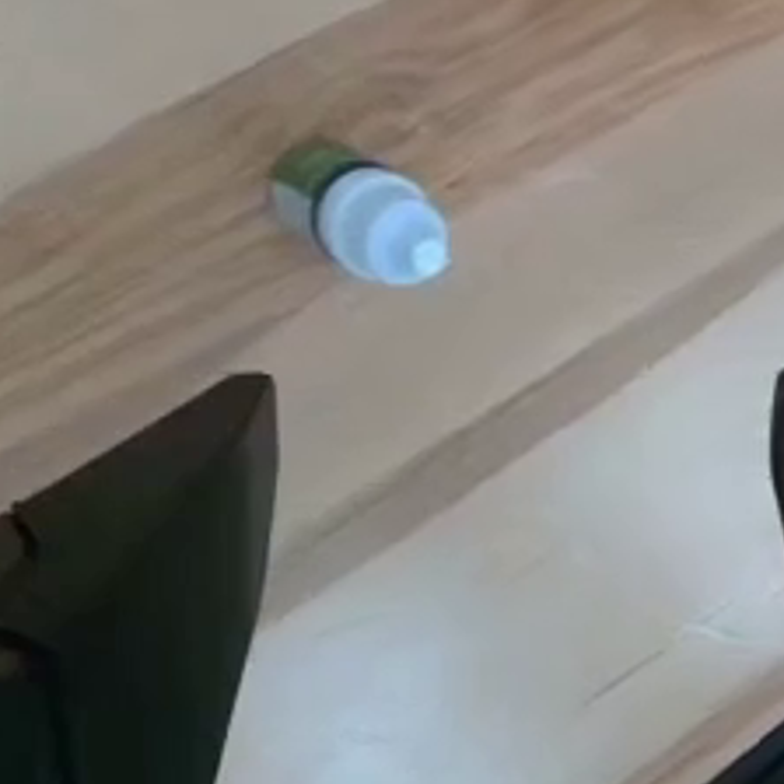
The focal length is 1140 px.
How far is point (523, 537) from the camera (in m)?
0.260
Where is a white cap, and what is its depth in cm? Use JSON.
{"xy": [379, 225], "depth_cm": 18.0}
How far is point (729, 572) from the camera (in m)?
0.293
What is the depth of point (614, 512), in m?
0.270
